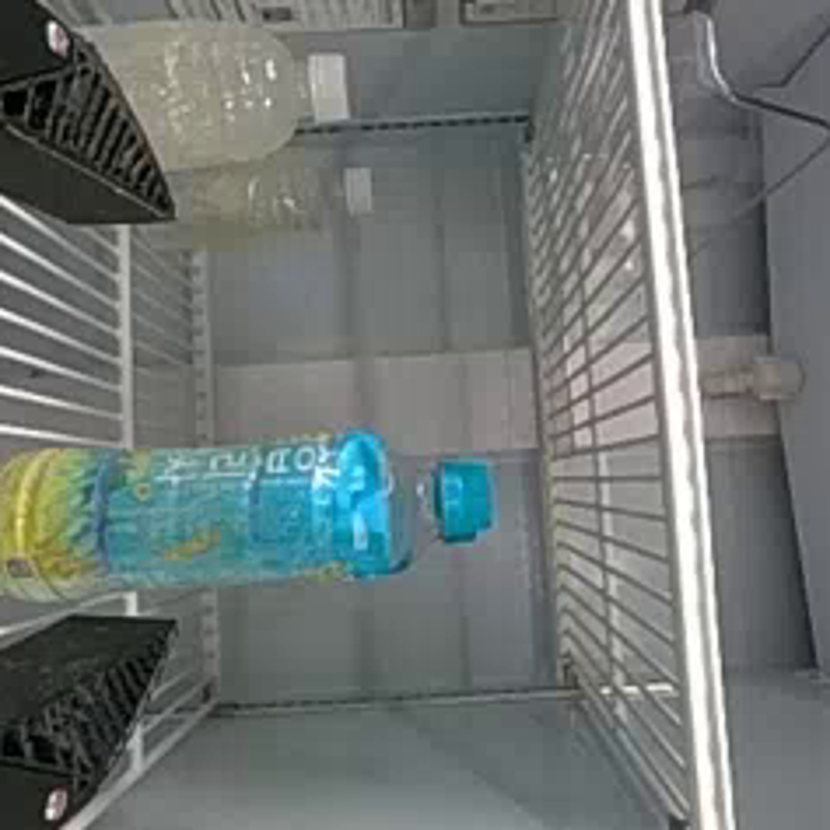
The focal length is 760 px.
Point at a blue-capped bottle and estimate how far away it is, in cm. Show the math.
Pixel: (320, 509)
Edges: (234, 449), (241, 582)
Size in the image = √((241 − 234)² + (582 − 449)²) = 133 px
Actual size ≈ 5.5 cm
Depth = focal length × actual size ÷ size in the image = 760 × 5.5 ÷ 133 = 31.4 cm
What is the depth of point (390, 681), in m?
0.622
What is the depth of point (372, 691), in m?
0.621
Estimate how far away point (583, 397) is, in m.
0.473
